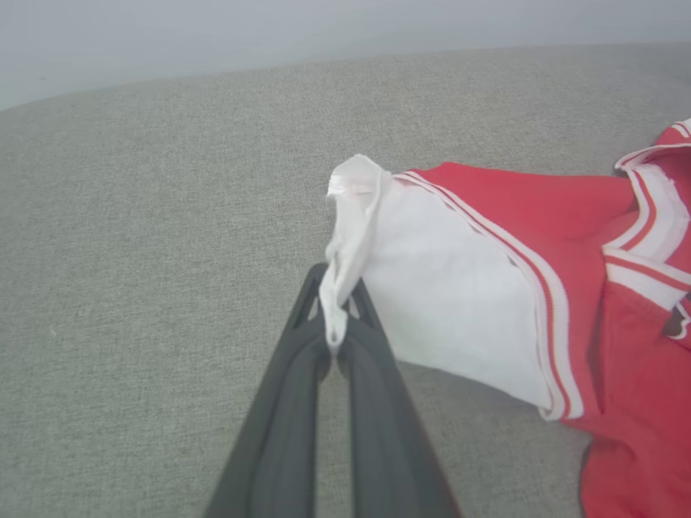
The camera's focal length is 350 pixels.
sensor-to-point at (x=110, y=239) distance - 9.1 inches.
depth to the point at (x=237, y=334) - 7.7 inches.
the point at (x=610, y=175) distance from viewpoint - 9.8 inches.
dist the point at (x=610, y=175) to the point at (x=237, y=334) - 11.0 inches.
the point at (x=629, y=323) depth estimate - 6.9 inches.
the point at (x=115, y=36) camera distance - 16.8 inches.
depth order the point at (x=566, y=385) vs the point at (x=313, y=175) - farther - The point at (x=313, y=175).
point-to-point distance the point at (x=566, y=385)–the point at (x=110, y=239) - 10.9 inches.
